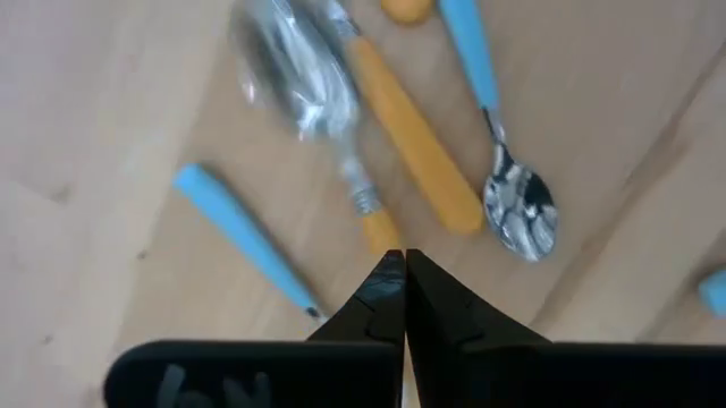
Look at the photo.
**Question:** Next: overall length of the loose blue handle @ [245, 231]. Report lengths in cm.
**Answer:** 9.0 centimetres

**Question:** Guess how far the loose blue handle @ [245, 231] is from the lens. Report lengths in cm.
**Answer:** 17.3 centimetres

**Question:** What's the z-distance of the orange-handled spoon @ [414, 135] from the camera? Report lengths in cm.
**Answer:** 16.0 centimetres

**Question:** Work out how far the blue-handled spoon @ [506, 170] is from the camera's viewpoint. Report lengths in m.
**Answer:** 0.161 metres

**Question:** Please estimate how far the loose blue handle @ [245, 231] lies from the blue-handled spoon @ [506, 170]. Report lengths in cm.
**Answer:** 12.2 centimetres

